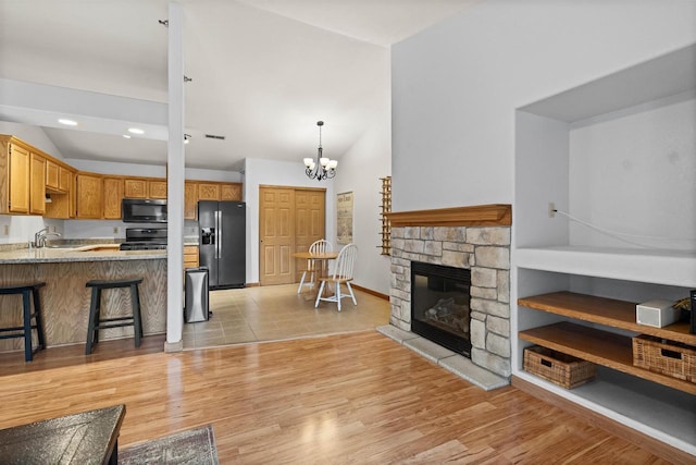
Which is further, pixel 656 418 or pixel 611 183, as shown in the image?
pixel 611 183

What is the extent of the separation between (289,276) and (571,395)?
5221 millimetres

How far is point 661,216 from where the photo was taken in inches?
79.0

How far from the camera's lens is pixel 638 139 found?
2.10 meters

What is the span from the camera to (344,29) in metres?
3.25

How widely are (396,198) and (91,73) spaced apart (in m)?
3.66

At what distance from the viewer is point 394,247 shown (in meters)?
3.63

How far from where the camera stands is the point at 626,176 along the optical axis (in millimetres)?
2168

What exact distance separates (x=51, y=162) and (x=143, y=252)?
2476 mm

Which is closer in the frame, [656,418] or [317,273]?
[656,418]

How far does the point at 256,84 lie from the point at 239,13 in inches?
45.4

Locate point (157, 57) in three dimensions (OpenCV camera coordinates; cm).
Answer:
(-200, -184, 344)

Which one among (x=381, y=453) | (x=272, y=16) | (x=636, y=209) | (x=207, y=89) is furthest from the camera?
(x=207, y=89)

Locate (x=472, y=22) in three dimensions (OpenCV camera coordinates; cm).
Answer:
(100, -168, 262)

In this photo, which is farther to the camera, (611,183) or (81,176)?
(81,176)

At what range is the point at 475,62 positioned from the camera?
260cm

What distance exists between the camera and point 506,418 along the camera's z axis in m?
1.93

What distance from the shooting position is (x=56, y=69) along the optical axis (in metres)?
3.55

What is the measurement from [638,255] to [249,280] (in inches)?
224

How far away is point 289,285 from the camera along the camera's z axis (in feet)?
20.7

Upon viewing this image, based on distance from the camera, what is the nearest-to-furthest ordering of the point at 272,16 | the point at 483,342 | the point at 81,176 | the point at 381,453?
the point at 381,453 → the point at 483,342 → the point at 272,16 → the point at 81,176

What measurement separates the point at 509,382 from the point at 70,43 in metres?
4.86

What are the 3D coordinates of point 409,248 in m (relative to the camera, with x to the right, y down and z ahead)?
(0.64, 0.17, 3.39)
